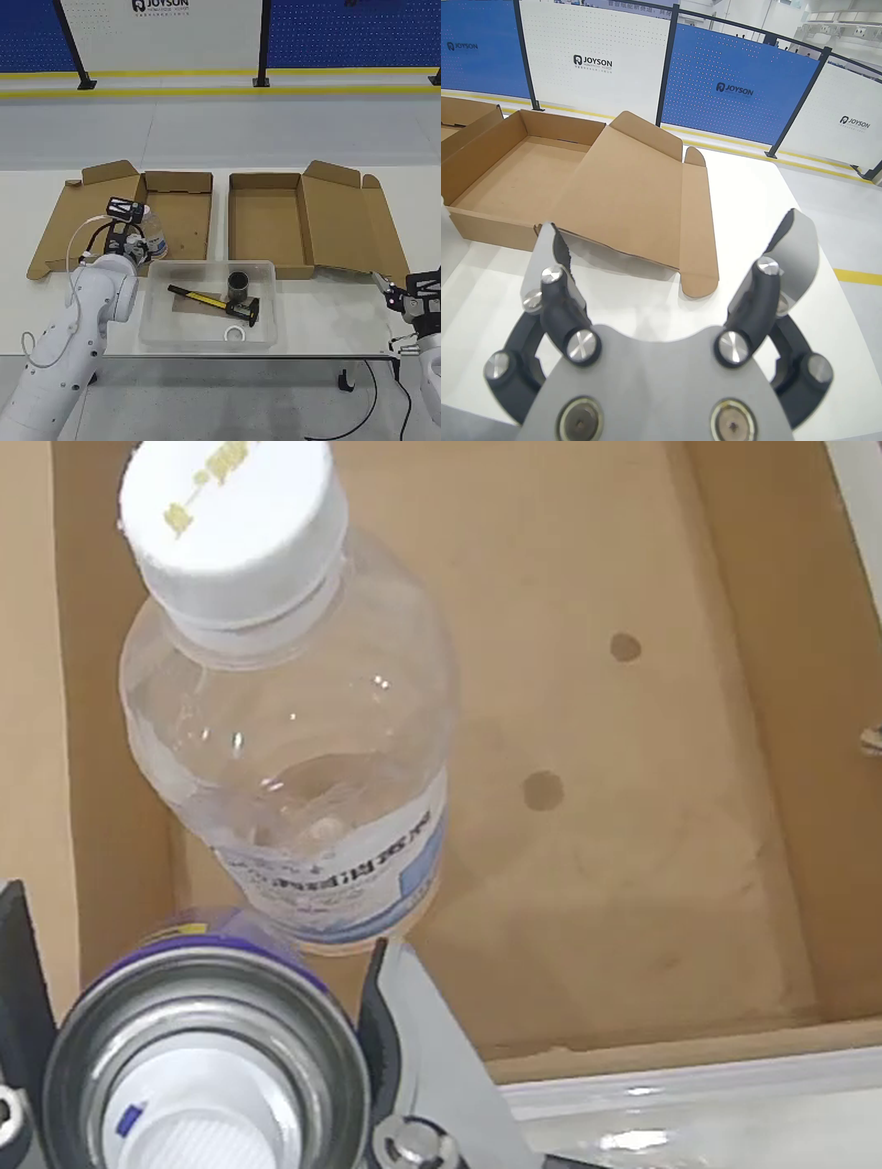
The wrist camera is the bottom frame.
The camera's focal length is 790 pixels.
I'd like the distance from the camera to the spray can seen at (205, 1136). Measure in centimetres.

The depth is 9.1 centimetres.

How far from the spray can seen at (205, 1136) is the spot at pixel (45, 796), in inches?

Straight line: 6.4 inches.

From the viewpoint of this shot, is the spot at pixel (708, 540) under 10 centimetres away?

no

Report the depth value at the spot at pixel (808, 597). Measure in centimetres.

26.5 centimetres.

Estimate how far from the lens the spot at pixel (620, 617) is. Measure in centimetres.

Looks like 31.0 centimetres.

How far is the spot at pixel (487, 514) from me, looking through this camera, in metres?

Estimated at 0.325 metres.

